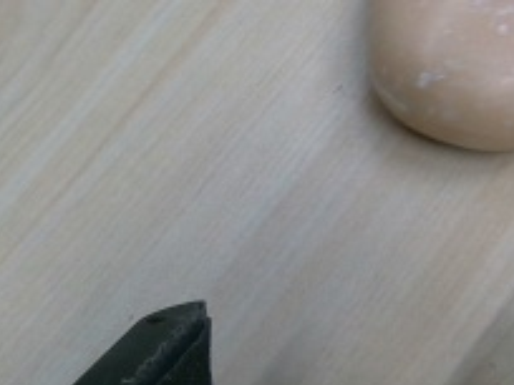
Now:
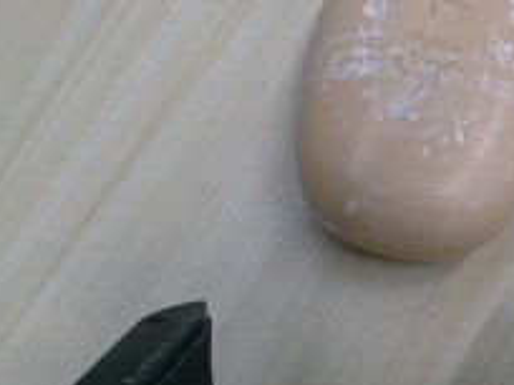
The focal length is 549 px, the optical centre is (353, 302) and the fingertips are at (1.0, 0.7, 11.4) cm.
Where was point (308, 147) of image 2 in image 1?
[385, 21]
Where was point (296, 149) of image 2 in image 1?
[367, 32]
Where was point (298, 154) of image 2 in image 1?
[371, 33]
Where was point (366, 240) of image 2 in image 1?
[434, 118]
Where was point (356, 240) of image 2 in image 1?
[422, 120]
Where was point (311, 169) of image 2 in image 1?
[385, 43]
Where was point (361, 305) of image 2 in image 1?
[417, 192]
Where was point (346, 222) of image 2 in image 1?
[416, 96]
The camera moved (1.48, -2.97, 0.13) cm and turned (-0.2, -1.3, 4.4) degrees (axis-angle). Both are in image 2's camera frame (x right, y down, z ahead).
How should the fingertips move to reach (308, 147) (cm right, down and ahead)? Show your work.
In image 1: (385, 21)
Lens distortion: small
Without the rotation = (385, 21) rotated by (0.2, 1.3, -4.4) degrees = (376, 16)
Parallax in y = 16 - 147 = -131 px
Pixels from centre = 16 - 302 = -286 px
Depth = (focal length * move down - pixels from centre * move ahead) / parallax = (549 * (-2.97) - (-286) * 0.13) / (-131) = (-1630.53 - (-37.18)) / (-131) = -1593.35 / (-131) = 12.2 cm
Right of the camera = (x - centre x) * depth / focal length = (308 - 353) * 12.2 / 549 = -1.0 cm
Down from the camera = (y - centre y) * depth / focal length = (147 - 302) * 12.2 / 549 = -3.4 cm
Offset = (right, down, depth) - fingertips = (-1.0, -3.4, 12.2) - (1.0, 0.7, 11.4) = (-2.0, -4.1, 0.8) cm
Would the fingertips close on that exact spot? no
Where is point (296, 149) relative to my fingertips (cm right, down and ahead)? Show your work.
In image 1: (367, 32)
Lens distortion: small
Without the rotation = (367, 32) rotated by (0.2, 1.3, -4.4) degrees = (359, 29)
Parallax in y = 29 - 149 = -120 px
Pixels from centre = 29 - 302 = -273 px
Depth = (focal length * move down - pixels from centre * move ahead) / parallax = (549 * (-2.97) - (-273) * 0.13) / (-120) = (-1630.53 - (-35.49)) / (-120) = -1595.04 / (-120) = 13.3 cm
Right of the camera = (x - centre x) * depth / focal length = (296 - 353) * 13.3 / 549 = -1.4 cm
Down from the camera = (y - centre y) * depth / focal length = (149 - 302) * 13.3 / 549 = -3.7 cm
Offset = (right, down, depth) - fingertips = (-1.4, -3.7, 13.3) - (1.0, 0.7, 11.4) = (-2.4, -4.4, 1.9) cm
Would the fingertips close on that exact spot? no
